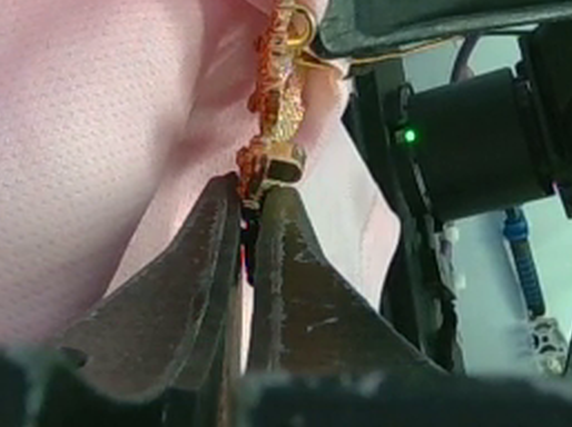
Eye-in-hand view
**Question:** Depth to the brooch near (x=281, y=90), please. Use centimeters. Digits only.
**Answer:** 14.1

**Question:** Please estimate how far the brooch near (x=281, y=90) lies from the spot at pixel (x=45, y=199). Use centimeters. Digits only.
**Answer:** 4.2

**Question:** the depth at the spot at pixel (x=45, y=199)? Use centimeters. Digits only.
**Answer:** 14.0

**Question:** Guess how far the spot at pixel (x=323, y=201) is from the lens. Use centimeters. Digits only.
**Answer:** 30.0

